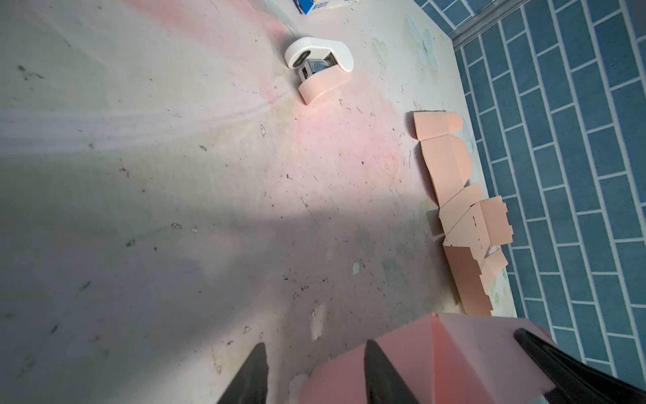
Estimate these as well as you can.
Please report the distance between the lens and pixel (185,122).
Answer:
It's 0.138 meters away.
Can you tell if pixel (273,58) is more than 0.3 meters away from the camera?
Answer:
No
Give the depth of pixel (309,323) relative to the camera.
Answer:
Pixel (309,323) sits about 0.172 meters away.
